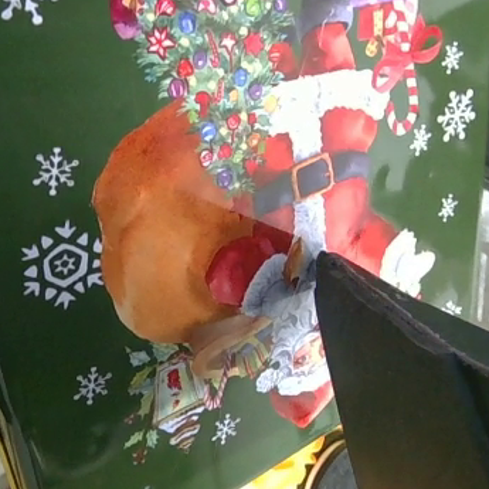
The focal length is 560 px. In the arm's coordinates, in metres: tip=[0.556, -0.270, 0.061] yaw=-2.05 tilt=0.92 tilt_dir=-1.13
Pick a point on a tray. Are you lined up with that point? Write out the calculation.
Tray: at (173, 81)
Spot straight below the gripper: (154, 260)
Offset right in the image ≈ -0.010 m (measured parallel to the ground, though from here the point appears right of the landing spot)
Offset up in the image ≈ 0.047 m
Image right, in the arm's axes = (cos(yaw), sin(yaw)) = (cos(-2.05), sin(-2.05)) = (-0.461, -0.887)
Image up, in the arm's axes = (-sin(yaw), cos(yaw)) = (0.887, -0.461)
Move = offset right * image right + offset up * image up = -0.010 * (-0.461, -0.887) + 0.047 * (0.887, -0.461) = (0.046, -0.013) m
New position = tip + move = (0.556, -0.270) + (0.046, -0.013) = (0.602, -0.283) m
Distance to move = sqrt(0.046^2 + (-0.013)^2) = 0.048 m
Lined up (within 0.02 m)? 0.048 >= 0.02, so no
